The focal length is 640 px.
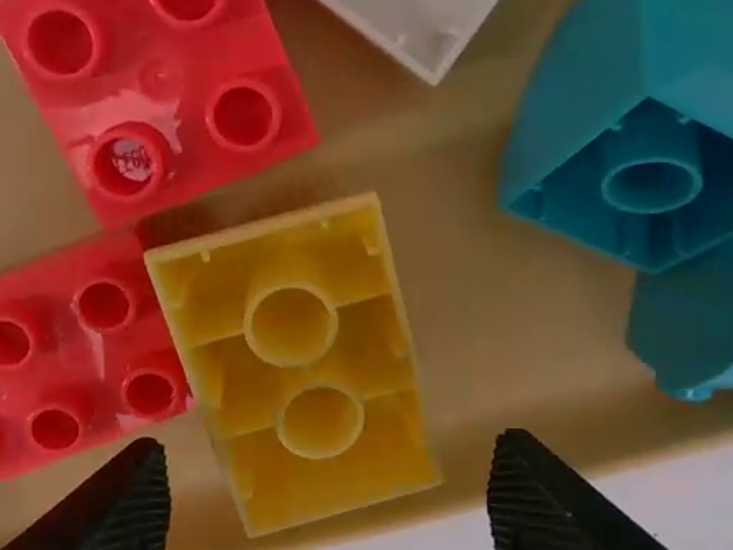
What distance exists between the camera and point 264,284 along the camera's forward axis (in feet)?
0.293

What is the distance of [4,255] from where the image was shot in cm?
10.3

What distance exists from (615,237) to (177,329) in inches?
2.80

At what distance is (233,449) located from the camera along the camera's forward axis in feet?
0.330

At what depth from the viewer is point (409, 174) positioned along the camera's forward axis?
10.9cm

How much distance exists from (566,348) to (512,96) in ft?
0.161

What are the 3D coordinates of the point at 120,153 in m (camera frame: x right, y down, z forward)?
(-0.033, -0.016, 0.084)

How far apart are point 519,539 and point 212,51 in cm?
7.4

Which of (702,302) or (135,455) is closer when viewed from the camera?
(135,455)

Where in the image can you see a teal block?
(668,109)

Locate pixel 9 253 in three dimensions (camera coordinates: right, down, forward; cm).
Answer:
(-6.0, -0.3, 10.3)

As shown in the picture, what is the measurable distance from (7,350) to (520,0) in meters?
0.099

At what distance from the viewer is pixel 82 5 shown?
76mm

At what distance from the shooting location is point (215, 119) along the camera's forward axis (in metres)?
0.081

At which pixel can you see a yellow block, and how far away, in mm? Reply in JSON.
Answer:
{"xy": [302, 370], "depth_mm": 97}

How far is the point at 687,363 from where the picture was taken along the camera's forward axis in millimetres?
110

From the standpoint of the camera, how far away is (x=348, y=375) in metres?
0.098

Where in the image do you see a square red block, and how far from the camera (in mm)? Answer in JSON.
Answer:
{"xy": [154, 68], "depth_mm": 80}

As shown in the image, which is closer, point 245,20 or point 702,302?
point 245,20

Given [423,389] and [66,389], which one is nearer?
[66,389]
